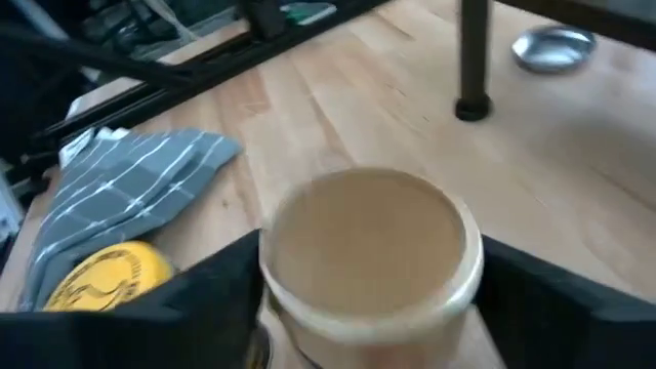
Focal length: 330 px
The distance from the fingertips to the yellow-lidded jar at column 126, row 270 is 9.4 centimetres.
